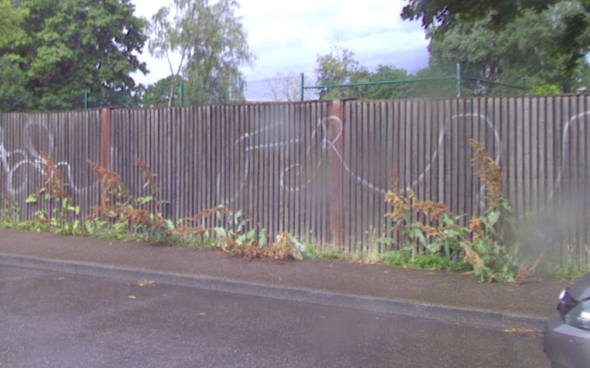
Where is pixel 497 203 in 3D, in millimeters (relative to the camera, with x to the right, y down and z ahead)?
(2259, 202, 9373)

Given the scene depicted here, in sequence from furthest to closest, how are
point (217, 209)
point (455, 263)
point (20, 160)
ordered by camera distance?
point (20, 160) → point (217, 209) → point (455, 263)

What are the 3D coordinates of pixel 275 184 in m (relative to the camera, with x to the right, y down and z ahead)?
(-0.30, 0.00, 10.92)

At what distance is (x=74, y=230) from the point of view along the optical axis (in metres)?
11.8

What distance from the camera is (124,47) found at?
71.2m

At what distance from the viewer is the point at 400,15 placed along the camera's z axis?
1823 cm

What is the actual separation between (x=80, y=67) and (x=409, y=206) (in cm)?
5696

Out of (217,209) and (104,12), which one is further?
(104,12)

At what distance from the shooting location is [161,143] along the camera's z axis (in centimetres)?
1160

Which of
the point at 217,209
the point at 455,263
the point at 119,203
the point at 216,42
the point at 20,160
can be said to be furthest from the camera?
the point at 216,42

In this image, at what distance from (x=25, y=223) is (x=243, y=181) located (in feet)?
14.7

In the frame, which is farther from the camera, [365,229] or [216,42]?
[216,42]

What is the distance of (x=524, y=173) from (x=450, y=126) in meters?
0.98

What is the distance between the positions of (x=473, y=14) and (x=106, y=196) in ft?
36.3

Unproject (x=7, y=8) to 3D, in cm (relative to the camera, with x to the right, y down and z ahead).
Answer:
(-777, -463, 1918)

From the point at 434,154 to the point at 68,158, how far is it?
6065mm

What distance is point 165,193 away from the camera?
11613mm

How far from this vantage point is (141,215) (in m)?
10.5

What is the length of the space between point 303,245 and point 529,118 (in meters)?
3.06

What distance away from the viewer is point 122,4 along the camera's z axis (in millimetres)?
65935

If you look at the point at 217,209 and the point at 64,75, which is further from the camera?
the point at 64,75

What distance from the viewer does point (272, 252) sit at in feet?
34.0

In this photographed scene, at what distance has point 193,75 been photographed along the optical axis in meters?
75.8
